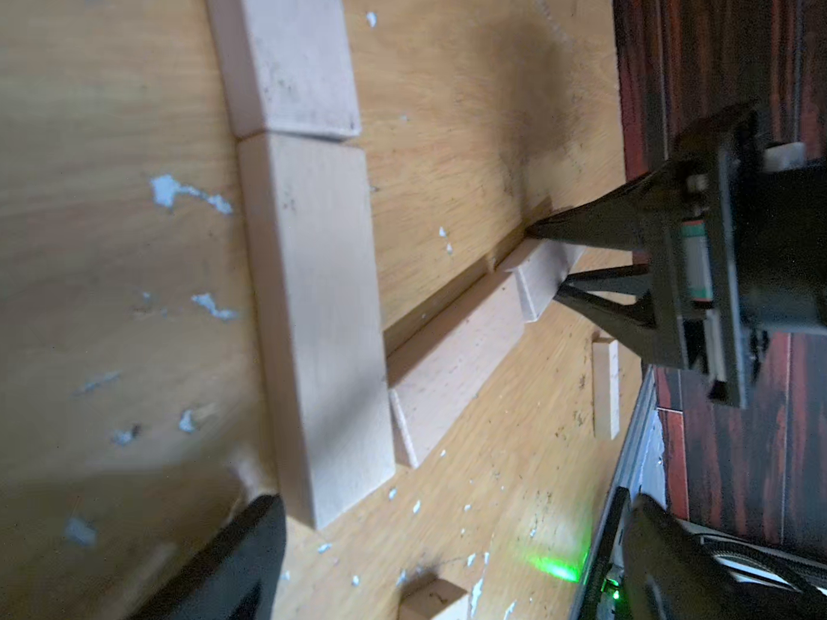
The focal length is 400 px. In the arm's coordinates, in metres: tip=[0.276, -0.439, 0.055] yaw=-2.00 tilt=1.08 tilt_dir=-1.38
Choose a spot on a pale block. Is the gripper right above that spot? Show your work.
Pale block: at (305, 177)
Going straight down, the gripper lands at: (358, 487)
Offset right in the image ≈ -0.022 m
Offset up in the image ≈ 0.075 m
Image right, in the arm's axes = (cos(yaw), sin(yaw)) = (cos(-2.00), sin(-2.00)) = (-0.416, -0.909)
Image up, in the arm's axes = (-sin(yaw), cos(yaw)) = (0.909, -0.416)
Move = offset right × image right + offset up × image up = -0.022 × (-0.416, -0.909) + 0.075 × (0.909, -0.416) = (0.077, -0.011) m
Target = tip + move = (0.276, -0.439) + (0.077, -0.011) = (0.353, -0.450) m
Distance to move = √(0.077² + (-0.011)²) = 0.078 m
Lined up (within 0.02 m)? 0.078 ≥ 0.02, so no
